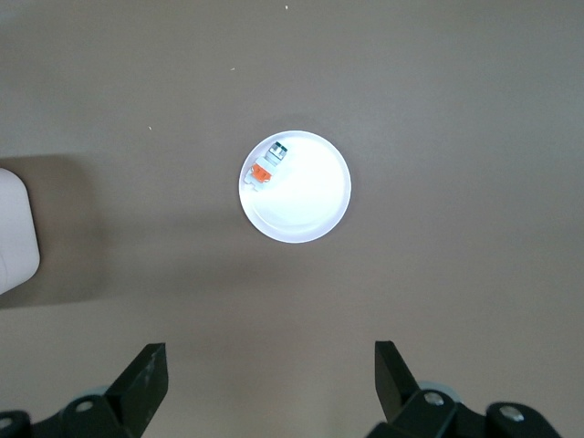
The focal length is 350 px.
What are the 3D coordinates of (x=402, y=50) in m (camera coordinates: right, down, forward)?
(0.175, -0.274, 0.566)

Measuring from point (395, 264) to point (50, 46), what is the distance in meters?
0.670

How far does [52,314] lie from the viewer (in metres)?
0.624

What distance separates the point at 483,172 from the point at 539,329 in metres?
0.313

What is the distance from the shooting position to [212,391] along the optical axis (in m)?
0.649

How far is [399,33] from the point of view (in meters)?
0.562

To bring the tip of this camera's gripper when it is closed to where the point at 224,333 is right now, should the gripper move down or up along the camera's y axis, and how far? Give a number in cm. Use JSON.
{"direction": "down", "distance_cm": 14.3}

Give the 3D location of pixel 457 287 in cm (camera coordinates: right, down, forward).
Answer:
(29.1, 12.0, 62.5)

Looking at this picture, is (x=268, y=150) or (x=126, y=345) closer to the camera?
(x=268, y=150)

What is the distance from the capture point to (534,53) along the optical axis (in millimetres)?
568

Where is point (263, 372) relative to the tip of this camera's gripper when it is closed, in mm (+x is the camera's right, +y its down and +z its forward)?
(-46, 219, 481)

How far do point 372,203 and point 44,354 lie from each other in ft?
2.125

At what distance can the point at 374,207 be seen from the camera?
1.976 ft

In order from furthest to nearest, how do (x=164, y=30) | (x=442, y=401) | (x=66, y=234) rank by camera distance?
(x=66, y=234) > (x=164, y=30) > (x=442, y=401)

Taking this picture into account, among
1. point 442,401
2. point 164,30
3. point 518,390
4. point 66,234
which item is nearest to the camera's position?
point 442,401

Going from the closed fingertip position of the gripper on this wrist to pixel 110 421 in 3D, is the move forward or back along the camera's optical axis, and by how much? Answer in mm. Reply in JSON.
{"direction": "back", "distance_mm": 69}

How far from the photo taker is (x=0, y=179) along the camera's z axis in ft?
1.728

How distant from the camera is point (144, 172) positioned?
589mm

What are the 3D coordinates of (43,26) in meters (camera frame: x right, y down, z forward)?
(-0.397, -0.308, 0.554)

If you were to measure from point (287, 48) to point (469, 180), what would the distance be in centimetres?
37.3

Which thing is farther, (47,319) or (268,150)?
(47,319)

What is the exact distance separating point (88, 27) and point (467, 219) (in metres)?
0.699

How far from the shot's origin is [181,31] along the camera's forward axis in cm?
55.8

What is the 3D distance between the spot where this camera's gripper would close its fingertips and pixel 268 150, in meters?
0.435

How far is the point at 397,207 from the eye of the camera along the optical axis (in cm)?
60.3

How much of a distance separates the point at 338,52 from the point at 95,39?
388mm

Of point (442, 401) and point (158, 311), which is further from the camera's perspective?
point (158, 311)
